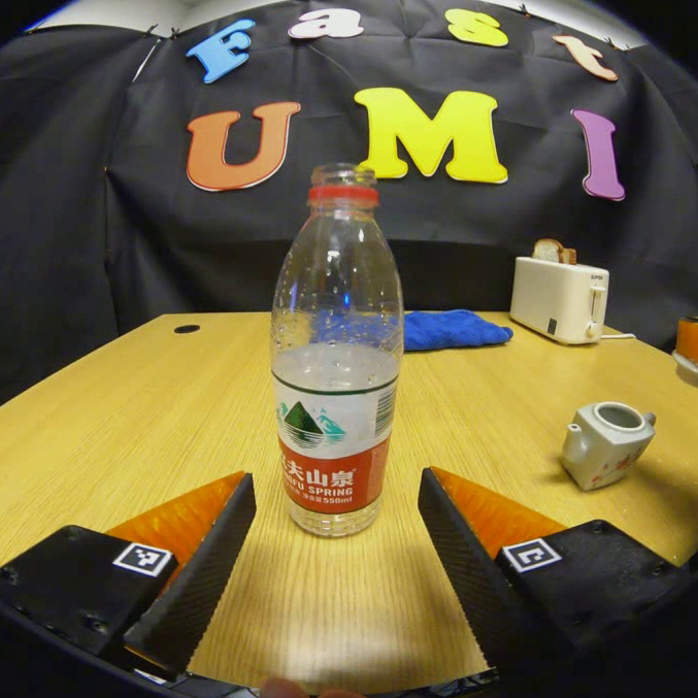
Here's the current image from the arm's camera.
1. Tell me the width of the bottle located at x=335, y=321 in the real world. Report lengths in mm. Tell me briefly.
Around 54 mm, I'd say.
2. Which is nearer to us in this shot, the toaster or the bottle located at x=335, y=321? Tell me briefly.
Looks like the bottle.
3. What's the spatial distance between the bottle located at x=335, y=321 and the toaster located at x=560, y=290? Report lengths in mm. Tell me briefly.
Estimated: 517 mm.
